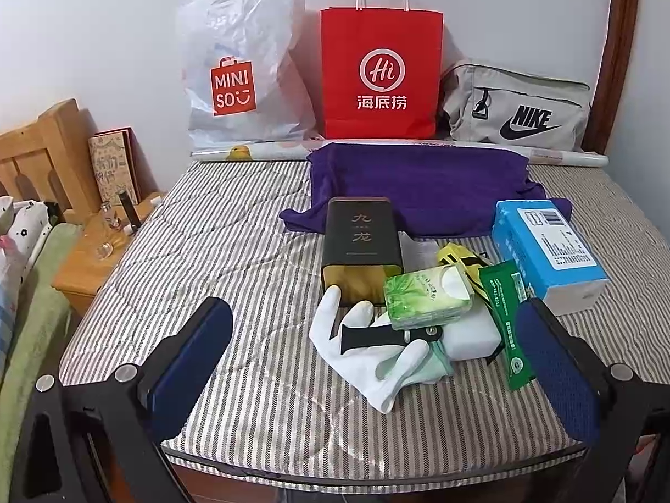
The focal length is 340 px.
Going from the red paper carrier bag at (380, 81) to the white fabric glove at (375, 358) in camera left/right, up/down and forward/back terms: 1.1cm to the left, 36.2cm down and 34.4cm back.
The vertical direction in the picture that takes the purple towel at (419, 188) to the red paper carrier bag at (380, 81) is up.
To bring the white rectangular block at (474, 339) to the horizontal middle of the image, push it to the left.
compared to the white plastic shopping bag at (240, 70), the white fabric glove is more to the right in this shot.
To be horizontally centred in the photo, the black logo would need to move left.
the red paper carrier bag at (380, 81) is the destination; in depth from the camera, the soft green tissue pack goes farther
